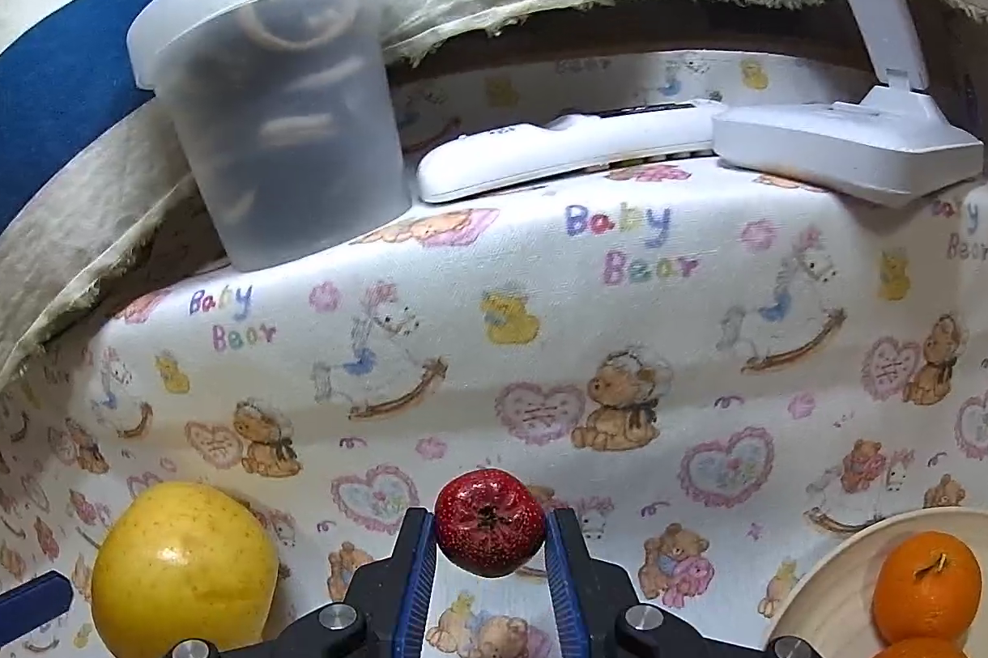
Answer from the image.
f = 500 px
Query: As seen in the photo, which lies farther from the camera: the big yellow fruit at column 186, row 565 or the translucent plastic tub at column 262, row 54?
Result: big yellow fruit
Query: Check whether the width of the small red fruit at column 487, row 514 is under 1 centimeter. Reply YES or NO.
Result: NO
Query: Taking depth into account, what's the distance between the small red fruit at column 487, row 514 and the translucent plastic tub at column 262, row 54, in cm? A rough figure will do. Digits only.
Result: 15
